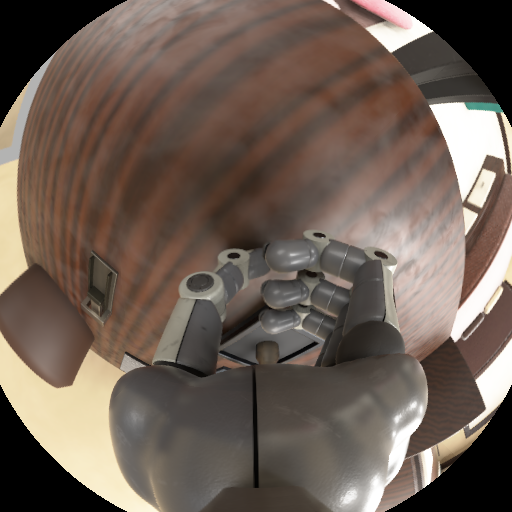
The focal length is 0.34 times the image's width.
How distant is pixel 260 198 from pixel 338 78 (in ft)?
0.45

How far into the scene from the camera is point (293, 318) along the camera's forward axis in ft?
0.42

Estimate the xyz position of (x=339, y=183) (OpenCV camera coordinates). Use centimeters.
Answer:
(7.3, -6.3, 12.9)

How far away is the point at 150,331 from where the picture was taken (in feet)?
0.81

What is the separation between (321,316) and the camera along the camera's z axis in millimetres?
122

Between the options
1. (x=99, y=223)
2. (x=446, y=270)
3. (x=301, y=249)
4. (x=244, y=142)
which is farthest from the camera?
(x=446, y=270)

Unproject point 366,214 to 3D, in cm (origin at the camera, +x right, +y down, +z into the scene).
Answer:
(10.8, -4.1, 14.2)

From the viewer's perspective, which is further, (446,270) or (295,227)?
(446,270)

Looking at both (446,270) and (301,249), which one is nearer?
(301,249)

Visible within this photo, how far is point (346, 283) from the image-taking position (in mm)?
184

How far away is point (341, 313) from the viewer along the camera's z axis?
93mm

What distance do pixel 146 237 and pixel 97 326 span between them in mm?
355

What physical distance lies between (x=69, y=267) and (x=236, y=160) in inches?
13.71

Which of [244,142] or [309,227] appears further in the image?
[309,227]

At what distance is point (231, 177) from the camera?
0.427 feet

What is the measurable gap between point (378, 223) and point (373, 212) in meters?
0.01

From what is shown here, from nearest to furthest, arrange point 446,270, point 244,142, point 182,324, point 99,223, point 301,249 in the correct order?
point 182,324 < point 301,249 < point 244,142 < point 99,223 < point 446,270

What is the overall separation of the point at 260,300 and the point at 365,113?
225 mm

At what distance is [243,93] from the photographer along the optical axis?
0.09m

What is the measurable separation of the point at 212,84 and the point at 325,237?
15.1cm

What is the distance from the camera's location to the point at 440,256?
0.16m

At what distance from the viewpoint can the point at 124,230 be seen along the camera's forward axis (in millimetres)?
152

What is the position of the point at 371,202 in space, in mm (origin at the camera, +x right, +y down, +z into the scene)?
(111, -52, 135)
